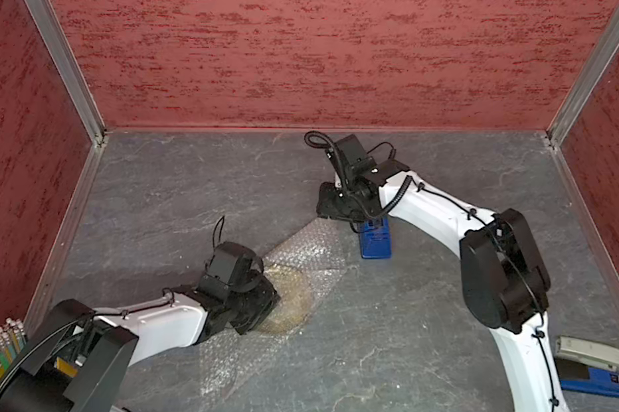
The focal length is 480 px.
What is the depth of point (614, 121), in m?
1.05
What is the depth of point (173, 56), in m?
1.09
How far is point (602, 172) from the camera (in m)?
1.10
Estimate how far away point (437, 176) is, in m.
1.15
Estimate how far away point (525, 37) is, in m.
1.05
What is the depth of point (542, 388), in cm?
62.6
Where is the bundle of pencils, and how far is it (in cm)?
(10, 336), 71.6 cm
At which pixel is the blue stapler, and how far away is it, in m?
(600, 382), 0.819 m
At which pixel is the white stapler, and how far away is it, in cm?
(602, 355), 84.3 cm
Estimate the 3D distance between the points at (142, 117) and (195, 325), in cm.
75.0
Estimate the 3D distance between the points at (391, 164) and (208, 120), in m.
0.62
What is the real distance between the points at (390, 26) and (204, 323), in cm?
70.6
